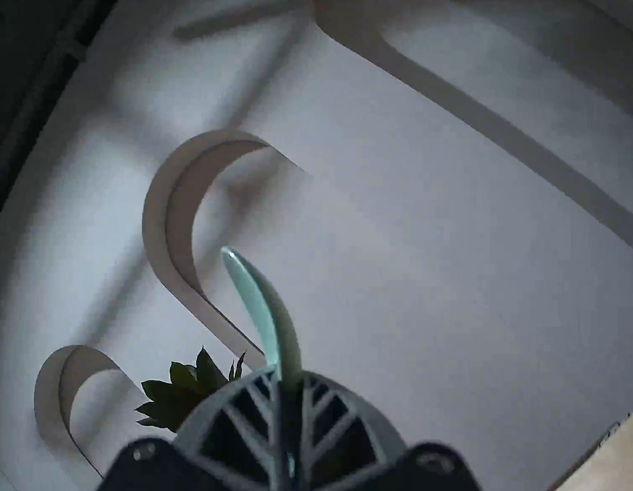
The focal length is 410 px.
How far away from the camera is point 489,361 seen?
5.357 ft

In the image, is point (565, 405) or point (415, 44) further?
point (415, 44)

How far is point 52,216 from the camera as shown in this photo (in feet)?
6.626

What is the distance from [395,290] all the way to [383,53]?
40.61 inches

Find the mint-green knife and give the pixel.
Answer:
(263,302)

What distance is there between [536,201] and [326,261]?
2.826ft

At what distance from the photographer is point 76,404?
2.183 metres

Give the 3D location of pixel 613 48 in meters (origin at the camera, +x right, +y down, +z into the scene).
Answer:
(1.216, -0.807, 1.528)

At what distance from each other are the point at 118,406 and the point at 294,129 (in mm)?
1738

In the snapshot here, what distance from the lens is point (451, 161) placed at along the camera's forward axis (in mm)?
1517

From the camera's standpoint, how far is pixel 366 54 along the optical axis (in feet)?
5.917

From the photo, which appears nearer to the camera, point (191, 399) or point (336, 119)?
point (191, 399)

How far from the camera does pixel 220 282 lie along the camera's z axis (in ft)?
6.445

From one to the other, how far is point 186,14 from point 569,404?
2.380 m

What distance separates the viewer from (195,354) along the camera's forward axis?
1768 millimetres

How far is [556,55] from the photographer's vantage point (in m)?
1.592

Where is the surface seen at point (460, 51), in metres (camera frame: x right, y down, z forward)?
(0.612, -0.817, 1.698)
